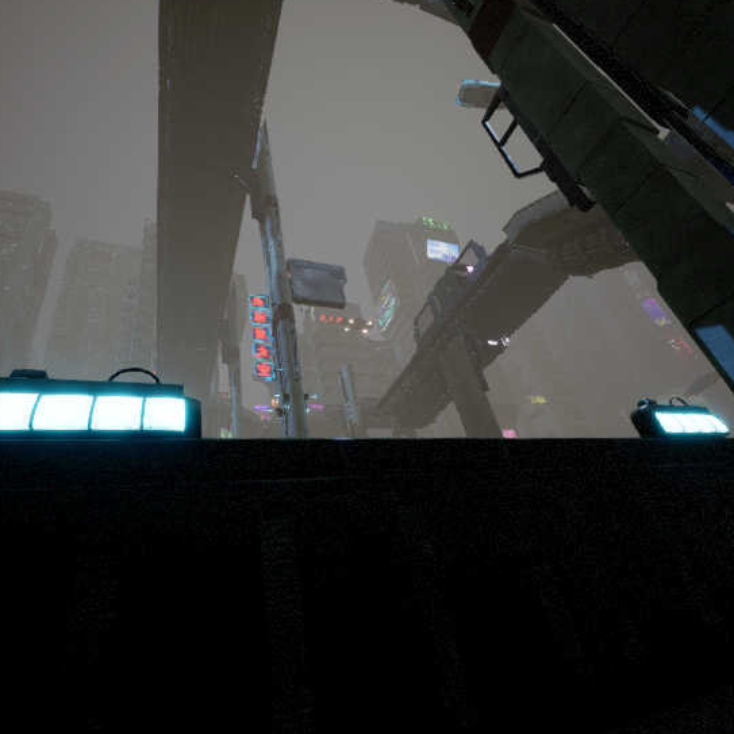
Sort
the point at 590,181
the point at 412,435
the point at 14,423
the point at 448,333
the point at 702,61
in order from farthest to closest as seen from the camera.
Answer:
the point at 412,435
the point at 448,333
the point at 590,181
the point at 702,61
the point at 14,423

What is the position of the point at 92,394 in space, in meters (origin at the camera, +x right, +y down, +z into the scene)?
(-1.75, 0.18, 2.68)

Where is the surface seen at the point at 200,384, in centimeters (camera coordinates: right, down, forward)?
(-1907, 215, 4865)

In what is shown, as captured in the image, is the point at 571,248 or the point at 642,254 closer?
the point at 642,254

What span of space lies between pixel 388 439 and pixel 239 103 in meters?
29.0

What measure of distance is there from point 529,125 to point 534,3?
2.36 metres

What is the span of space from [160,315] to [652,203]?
4130 cm

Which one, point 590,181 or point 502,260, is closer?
point 590,181

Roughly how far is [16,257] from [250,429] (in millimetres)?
47252

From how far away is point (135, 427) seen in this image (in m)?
2.61

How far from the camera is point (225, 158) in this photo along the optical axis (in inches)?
1124

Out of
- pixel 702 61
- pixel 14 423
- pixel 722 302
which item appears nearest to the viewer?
pixel 14 423

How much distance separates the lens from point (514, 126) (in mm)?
7830

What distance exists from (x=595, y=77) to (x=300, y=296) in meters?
19.8

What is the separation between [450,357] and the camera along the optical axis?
26.6 m

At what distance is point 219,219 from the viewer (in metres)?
32.1

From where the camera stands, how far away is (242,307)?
3098 inches

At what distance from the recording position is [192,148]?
2755 cm

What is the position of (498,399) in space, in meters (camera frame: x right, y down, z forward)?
(23.70, 6.16, 79.50)

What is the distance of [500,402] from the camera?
259 ft

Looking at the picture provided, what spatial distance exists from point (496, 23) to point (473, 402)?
18.4 meters

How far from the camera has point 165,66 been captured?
961 inches

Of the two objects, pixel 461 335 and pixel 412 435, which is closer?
pixel 461 335
